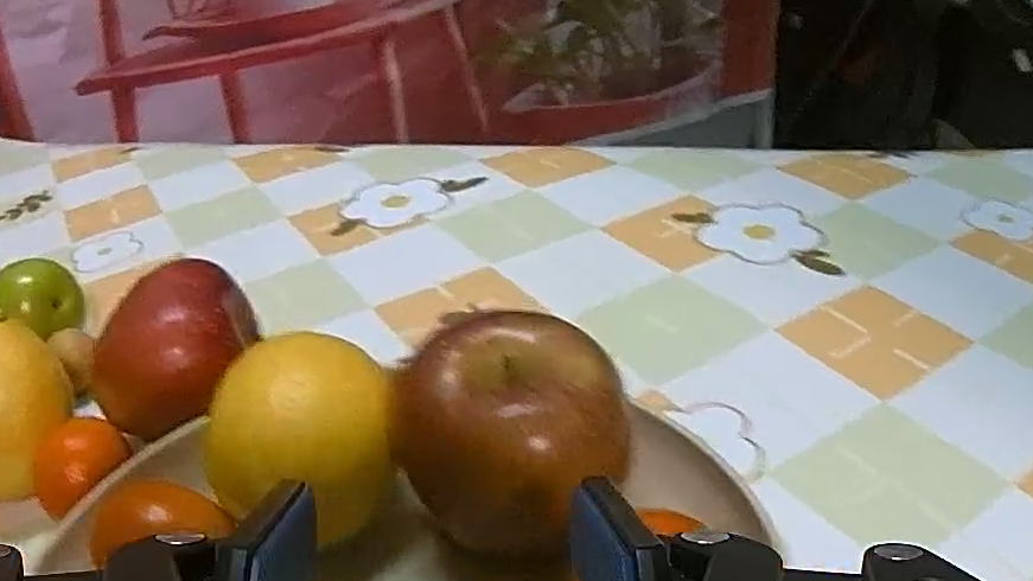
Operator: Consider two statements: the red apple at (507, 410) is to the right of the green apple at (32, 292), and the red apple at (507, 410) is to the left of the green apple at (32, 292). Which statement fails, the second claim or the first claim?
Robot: The second claim.
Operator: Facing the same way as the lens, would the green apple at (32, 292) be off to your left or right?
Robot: Left.
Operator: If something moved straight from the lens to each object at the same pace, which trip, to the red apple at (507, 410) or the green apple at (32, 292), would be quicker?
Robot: The red apple.
